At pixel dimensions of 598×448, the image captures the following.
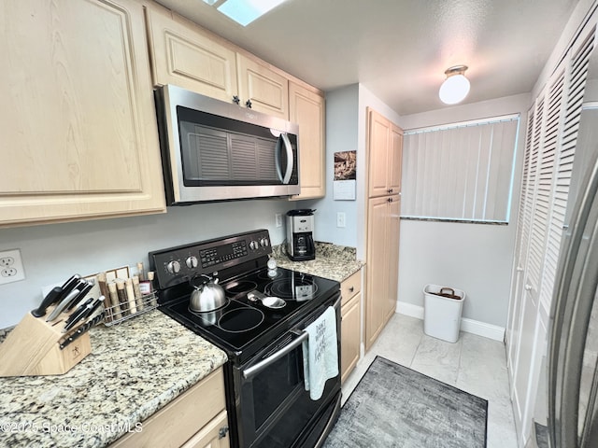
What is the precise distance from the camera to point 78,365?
0.82 metres

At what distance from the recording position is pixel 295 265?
188 centimetres

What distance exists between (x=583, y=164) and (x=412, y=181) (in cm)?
224

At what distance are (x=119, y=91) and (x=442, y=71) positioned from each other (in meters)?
1.80

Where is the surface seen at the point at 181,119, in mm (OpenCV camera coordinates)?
(-481, -427, 1021)

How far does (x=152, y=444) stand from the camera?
713 millimetres

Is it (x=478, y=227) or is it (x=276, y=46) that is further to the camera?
(x=478, y=227)

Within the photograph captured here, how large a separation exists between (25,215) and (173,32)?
87 cm

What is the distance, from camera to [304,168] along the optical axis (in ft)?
5.82

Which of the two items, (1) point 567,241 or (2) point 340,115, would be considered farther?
(2) point 340,115

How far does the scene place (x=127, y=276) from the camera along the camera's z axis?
47.4 inches

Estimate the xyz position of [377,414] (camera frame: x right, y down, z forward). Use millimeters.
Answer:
(517, 1267, 1652)

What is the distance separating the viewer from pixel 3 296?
0.94 m

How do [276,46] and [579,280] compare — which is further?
[276,46]

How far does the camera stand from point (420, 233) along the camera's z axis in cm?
265

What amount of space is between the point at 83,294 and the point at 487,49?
7.13 ft

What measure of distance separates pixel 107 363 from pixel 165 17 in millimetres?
1316

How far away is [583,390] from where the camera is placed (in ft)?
1.34

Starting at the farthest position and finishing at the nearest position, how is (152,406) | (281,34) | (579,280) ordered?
(281,34)
(152,406)
(579,280)

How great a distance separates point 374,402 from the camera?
1.74 meters

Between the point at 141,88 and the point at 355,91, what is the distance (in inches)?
54.9

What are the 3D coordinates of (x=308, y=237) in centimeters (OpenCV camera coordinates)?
(8, 11, 198)

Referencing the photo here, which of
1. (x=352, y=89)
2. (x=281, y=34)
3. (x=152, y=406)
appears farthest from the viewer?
(x=352, y=89)
